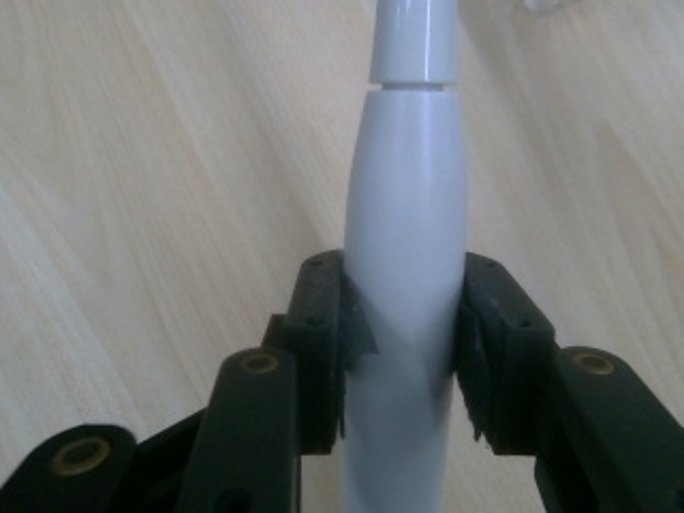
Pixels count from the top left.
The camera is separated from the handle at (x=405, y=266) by 8.5cm.
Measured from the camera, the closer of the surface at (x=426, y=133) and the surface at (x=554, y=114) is the surface at (x=426, y=133).
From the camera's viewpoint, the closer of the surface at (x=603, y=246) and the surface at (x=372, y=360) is the surface at (x=372, y=360).
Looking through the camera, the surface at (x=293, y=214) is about 16.9cm away.
